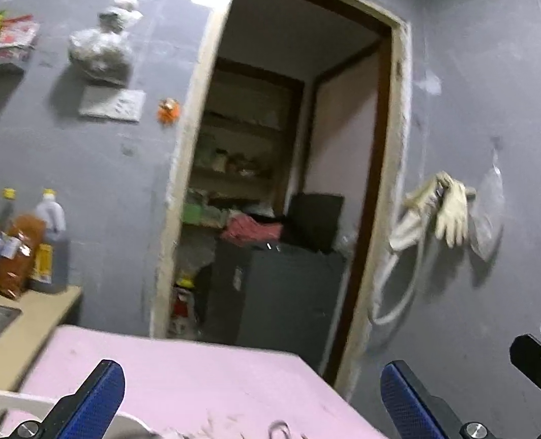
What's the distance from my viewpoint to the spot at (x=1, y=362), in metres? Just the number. 0.288
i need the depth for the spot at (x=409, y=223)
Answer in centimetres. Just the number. 96.0
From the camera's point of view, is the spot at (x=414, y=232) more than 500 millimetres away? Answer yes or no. yes
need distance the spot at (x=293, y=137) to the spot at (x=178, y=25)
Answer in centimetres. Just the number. 149.9
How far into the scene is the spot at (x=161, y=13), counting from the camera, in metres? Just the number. 0.748
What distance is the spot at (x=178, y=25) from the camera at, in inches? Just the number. 30.3
